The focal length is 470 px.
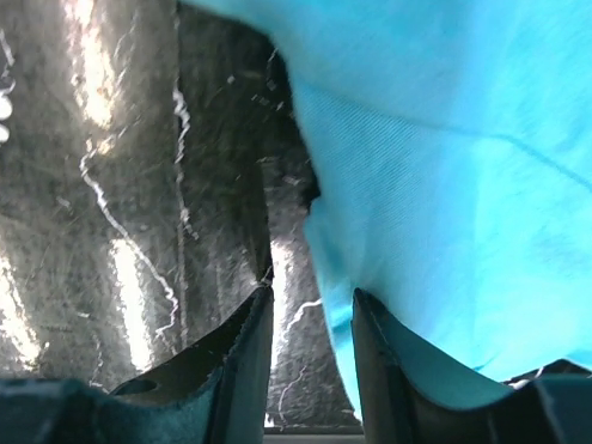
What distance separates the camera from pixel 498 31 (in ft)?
0.328

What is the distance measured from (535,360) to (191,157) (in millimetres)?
153

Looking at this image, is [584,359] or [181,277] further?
[584,359]

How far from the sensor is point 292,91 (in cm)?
11.1

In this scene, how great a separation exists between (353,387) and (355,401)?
0.015 meters

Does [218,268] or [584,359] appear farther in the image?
[584,359]

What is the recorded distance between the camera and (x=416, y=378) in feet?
0.252

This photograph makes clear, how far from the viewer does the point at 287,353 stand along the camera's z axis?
0.576 ft

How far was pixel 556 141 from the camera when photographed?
12.1cm

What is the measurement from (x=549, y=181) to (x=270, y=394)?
0.434 feet

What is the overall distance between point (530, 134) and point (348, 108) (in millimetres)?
50

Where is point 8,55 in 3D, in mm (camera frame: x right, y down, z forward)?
(-63, -37, 107)

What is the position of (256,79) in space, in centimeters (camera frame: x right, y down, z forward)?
(-0.9, -3.3, 11.2)

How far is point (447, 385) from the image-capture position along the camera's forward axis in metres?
0.073

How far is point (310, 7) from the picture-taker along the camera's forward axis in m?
0.096

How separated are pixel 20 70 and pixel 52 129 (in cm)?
1.5

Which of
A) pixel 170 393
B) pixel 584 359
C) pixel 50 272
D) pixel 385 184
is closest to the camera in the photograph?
pixel 170 393

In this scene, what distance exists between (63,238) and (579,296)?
0.548 feet

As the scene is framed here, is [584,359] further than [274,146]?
Yes

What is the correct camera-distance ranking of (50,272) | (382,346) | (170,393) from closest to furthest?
(170,393) < (382,346) < (50,272)

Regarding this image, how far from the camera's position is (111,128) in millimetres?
118

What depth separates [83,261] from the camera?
144 millimetres

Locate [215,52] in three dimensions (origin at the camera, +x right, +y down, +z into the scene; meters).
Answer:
(-0.018, -0.038, 0.108)
